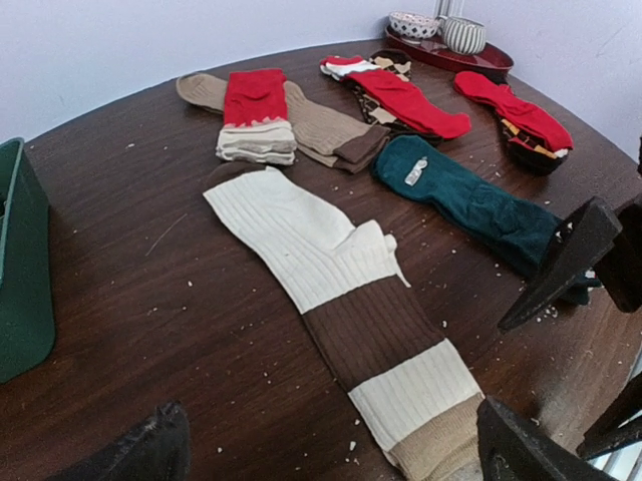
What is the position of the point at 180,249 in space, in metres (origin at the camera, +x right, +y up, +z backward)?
(-0.126, 0.001, -0.264)

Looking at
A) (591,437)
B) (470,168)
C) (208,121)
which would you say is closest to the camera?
(591,437)

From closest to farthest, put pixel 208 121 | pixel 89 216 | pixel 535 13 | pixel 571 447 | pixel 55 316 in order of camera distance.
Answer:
1. pixel 571 447
2. pixel 55 316
3. pixel 89 216
4. pixel 208 121
5. pixel 535 13

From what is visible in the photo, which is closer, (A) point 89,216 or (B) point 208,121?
(A) point 89,216

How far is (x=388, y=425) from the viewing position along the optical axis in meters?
0.186

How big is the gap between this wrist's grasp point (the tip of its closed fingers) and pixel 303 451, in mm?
109

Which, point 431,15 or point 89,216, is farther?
point 431,15

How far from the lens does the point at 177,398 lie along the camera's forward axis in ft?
0.623

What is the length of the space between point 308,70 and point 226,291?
0.418 m

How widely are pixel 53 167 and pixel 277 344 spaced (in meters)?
0.385

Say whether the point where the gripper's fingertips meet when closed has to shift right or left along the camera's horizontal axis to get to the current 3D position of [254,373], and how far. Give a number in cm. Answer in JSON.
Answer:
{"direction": "left", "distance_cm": 5.0}

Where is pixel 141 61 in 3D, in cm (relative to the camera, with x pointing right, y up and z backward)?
(-31.1, 31.2, -43.8)

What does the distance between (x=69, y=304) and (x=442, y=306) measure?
0.303 meters

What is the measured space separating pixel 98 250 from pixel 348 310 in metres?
0.228

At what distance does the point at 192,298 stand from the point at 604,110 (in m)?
0.802

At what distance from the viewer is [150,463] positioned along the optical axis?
70mm

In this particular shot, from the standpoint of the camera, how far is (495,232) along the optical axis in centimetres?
27.9

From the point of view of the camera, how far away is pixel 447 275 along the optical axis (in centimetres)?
26.4

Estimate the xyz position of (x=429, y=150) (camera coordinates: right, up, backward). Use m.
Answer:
(0.108, 0.108, -0.343)

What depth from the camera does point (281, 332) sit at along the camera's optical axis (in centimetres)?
22.6

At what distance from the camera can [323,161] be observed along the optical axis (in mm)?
338

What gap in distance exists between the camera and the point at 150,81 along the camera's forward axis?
473mm

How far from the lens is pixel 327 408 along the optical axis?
196 mm

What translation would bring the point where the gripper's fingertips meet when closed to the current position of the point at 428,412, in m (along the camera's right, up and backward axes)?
(0.061, -0.050, -0.096)

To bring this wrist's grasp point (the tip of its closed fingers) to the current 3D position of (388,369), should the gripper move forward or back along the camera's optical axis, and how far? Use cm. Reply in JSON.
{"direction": "forward", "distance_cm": 11.6}

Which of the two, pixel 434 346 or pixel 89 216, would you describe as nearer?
pixel 434 346

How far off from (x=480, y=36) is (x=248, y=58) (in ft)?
1.649
